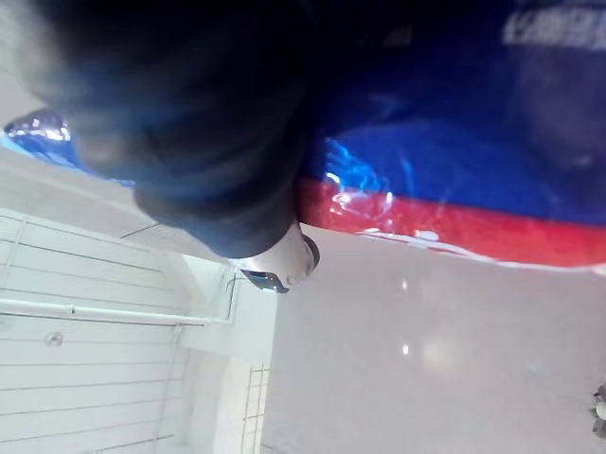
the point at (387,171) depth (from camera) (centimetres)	8.9
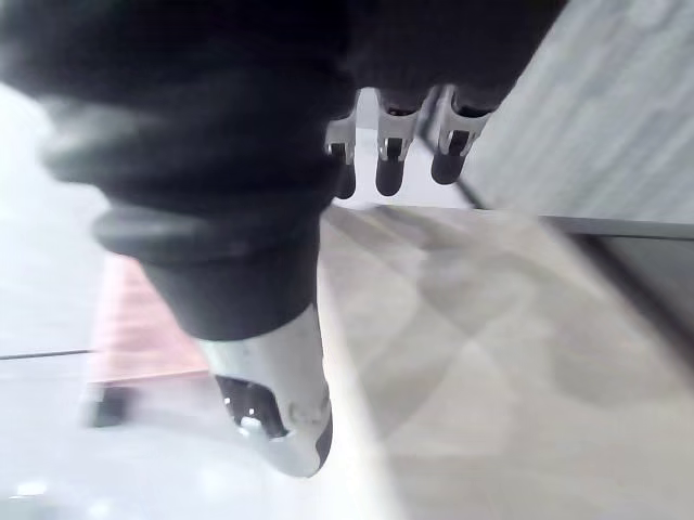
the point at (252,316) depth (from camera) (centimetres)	6.5
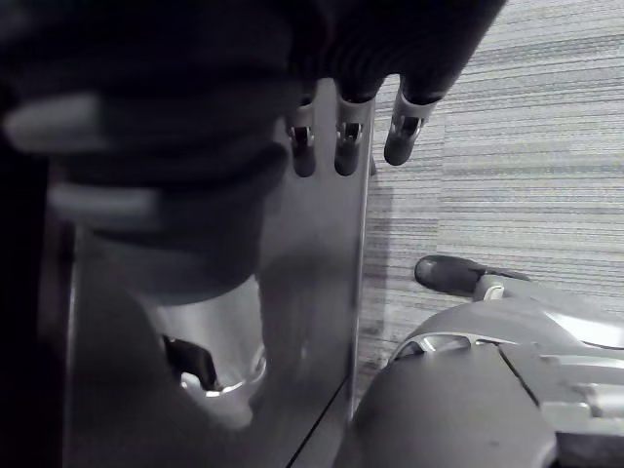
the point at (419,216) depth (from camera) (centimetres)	59.5
